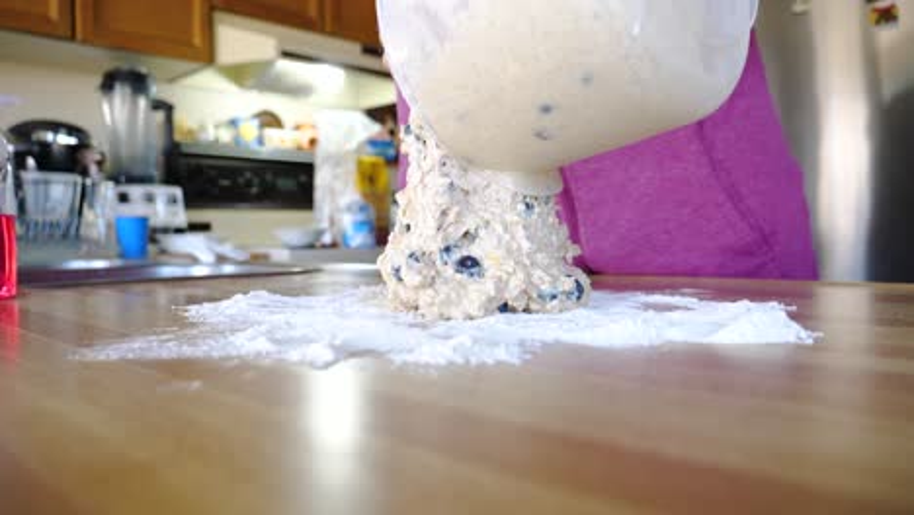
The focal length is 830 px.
Checking: how far is the blender from my camera right now?
1: 76 inches
2: 167 inches
1: 76 inches
Depth of the dough mound from the viewer?
1: 15 inches
2: 9 inches
3: 5 inches
4: 25 inches
4: 25 inches
Find the difference in distance from the camera, pixel (811, 73) versus pixel (788, 254).
1: 35 inches
2: 19 inches
2: 19 inches
Find the distance between the dough mound at (475, 242) and the blender at (133, 125).
1: 43 inches
2: 86 inches
3: 122 inches
4: 61 inches
4: 61 inches
Camera-to-pixel (727, 172) range?
1: 84 inches
2: 18 inches
3: 38 inches
4: 184 inches
3: 38 inches
How much distance lies between pixel (727, 172) and pixel (811, 73), point to point?
1: 40 inches
2: 25 inches
2: 25 inches
How far does pixel (788, 254) sit from pixel (536, 55)?
1: 136 inches
2: 76 inches
3: 24 inches
4: 43 inches
3: 24 inches
From where this photo was taken, how far away is pixel (536, 55)?
1: 84 inches
2: 41 inches
3: 20 inches
4: 10 inches
3: 20 inches
